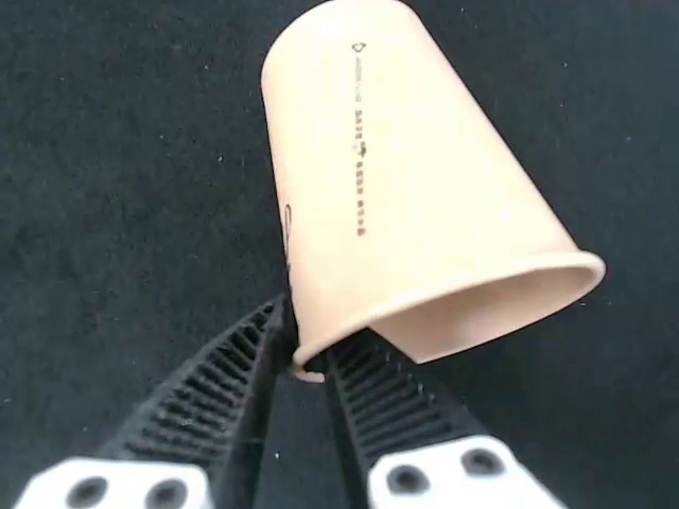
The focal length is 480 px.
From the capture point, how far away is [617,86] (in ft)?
0.639

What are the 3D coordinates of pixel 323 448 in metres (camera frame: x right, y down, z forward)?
(-0.004, 0.073, 0.175)

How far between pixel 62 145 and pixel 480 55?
16.1 cm

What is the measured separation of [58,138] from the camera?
0.571 ft

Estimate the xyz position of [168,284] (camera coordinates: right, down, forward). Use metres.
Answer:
(-0.059, 0.013, 0.173)

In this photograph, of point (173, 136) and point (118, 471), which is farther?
point (173, 136)

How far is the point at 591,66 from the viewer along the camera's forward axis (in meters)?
0.194

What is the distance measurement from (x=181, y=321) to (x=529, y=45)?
172mm

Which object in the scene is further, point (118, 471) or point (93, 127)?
point (93, 127)

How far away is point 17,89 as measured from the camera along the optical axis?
0.571 feet

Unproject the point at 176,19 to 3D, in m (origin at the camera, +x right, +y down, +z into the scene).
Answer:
(-0.059, -0.086, 0.182)

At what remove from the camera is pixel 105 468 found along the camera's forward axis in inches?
3.07

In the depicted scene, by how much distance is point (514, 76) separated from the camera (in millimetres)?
191

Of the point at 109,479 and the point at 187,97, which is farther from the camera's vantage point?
the point at 187,97

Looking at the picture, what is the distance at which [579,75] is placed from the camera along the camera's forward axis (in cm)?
19.3

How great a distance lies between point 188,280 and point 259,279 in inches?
1.00

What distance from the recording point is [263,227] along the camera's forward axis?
7.03 inches

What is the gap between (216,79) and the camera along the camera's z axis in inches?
7.21

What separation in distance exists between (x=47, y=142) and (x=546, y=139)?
18.7 centimetres

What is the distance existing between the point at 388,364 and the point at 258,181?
0.323ft
